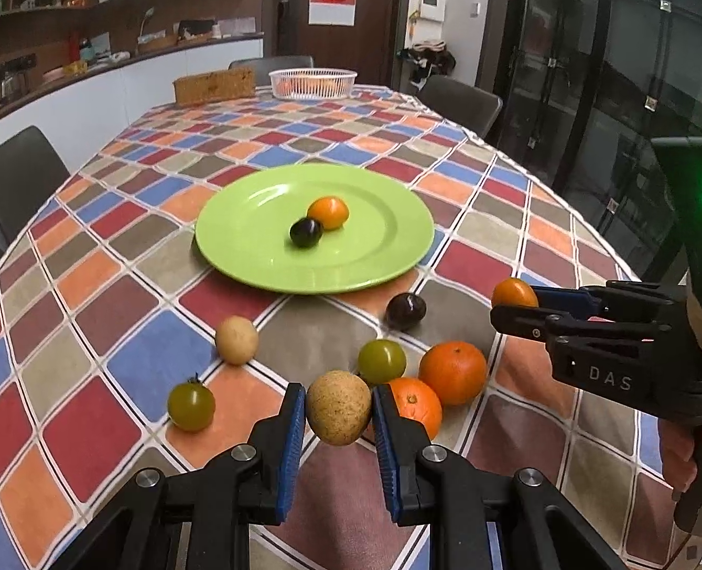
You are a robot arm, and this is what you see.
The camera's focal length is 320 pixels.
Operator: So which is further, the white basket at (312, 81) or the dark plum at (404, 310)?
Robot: The white basket
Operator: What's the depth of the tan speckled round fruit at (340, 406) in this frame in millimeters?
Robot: 105mm
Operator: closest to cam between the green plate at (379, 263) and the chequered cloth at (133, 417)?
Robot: The chequered cloth
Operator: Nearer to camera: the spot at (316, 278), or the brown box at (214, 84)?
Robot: The spot at (316, 278)
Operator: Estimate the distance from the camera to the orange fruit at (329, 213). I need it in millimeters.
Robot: 282mm
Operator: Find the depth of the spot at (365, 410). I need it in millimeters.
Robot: 103mm
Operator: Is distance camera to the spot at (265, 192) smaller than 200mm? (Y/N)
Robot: N
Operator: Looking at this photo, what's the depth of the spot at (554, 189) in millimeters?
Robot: 1324mm
